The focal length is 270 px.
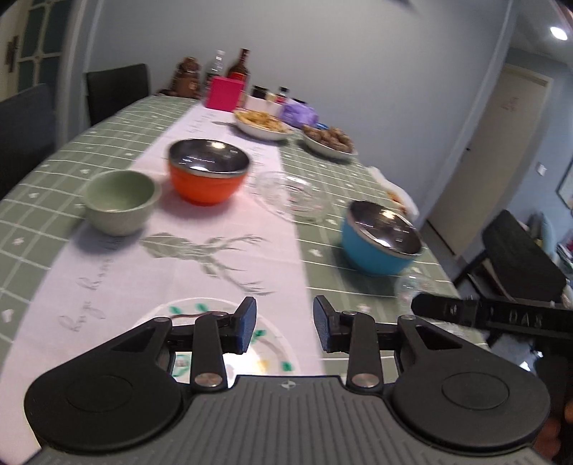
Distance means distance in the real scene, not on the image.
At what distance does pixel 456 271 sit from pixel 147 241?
2.54m

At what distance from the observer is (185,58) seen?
32.75 inches

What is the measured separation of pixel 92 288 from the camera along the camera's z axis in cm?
21.0

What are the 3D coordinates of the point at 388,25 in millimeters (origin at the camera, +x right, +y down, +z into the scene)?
(479, -1005, 890)

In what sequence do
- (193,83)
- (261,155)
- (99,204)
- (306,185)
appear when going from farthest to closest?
(193,83)
(261,155)
(306,185)
(99,204)

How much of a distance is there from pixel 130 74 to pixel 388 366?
107.0 cm

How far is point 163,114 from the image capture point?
0.67m

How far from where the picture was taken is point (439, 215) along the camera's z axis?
2.63 m

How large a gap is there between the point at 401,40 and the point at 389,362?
1367 mm

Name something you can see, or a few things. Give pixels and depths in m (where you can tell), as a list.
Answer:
- painted white plate (267, 344): 0.226 m
- pale green bowl (119, 201): 0.295 m
- orange bowl (207, 175): 0.320 m
- blue bowl (380, 239)

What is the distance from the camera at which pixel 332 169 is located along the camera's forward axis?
0.70m

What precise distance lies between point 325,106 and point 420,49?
0.62m

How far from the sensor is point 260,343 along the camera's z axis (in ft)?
0.75

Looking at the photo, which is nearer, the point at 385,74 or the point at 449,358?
the point at 449,358

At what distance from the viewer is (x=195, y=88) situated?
916 millimetres

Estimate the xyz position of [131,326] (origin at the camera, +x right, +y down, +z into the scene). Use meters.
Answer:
(-0.139, 0.078, 0.200)

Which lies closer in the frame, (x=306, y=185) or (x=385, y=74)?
(x=306, y=185)

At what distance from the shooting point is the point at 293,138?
0.83 m
